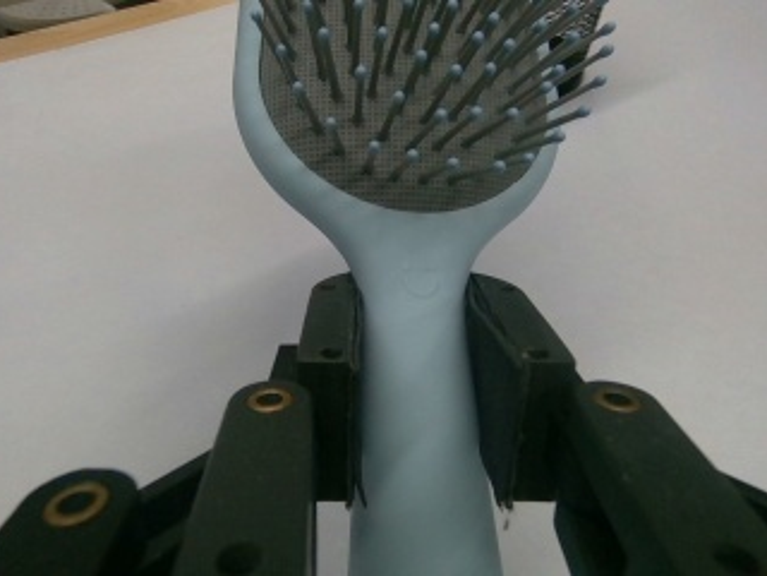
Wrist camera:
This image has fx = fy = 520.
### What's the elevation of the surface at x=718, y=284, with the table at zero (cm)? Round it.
Its height is 0 cm.

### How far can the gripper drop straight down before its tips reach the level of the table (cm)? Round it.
The drop is 6 cm.

